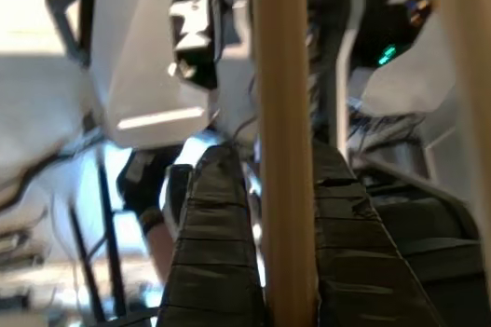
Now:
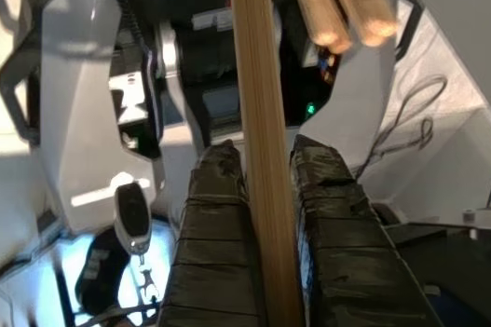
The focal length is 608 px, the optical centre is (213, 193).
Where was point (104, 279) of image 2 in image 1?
[147, 185]
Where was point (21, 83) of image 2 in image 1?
[74, 3]
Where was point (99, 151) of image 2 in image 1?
[152, 79]
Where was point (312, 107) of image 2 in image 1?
[393, 50]
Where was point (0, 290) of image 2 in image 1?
[43, 179]
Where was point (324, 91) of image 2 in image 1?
[409, 35]
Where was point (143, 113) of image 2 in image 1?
[204, 40]
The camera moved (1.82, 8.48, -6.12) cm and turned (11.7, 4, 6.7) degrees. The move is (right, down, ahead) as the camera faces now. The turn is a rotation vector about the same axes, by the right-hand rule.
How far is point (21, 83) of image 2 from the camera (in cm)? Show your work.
Same point in image 1: (74, 3)
Lens distortion: small
With the camera's turn undone = (74, 3) rotated by (-11.7, -4, -6.7) degrees = (21, 150)
Shift in y = 150 − 83 = 67 px
Pixels from centre = 150 − 193 = -43 px
Depth = (focal length × move down − pixels from centre × move ahead) ÷ shift = (608 × 8.48 − (-43) × (-6.12)) ÷ 67 = (5155.84 − 263.16) ÷ 67 = 4892.68 ÷ 67 = 73.0 cm
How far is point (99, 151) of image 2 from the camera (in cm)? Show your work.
Same point in image 1: (152, 79)
Lens distortion: small
With the camera's turn undone = (152, 79) rotated by (-11.7, -4, -6.7) degrees = (104, 214)
Shift in y = 214 − 151 = 63 px
Pixels from centre = 214 − 193 = 21 px
Depth = (focal length × move down − pixels from centre × move ahead) ÷ shift = (608 × 8.48 − 21 × (-6.12)) ÷ 63 = (5155.84 − (-128.52)) ÷ 63 = 5284.36 ÷ 63 = 83.9 cm
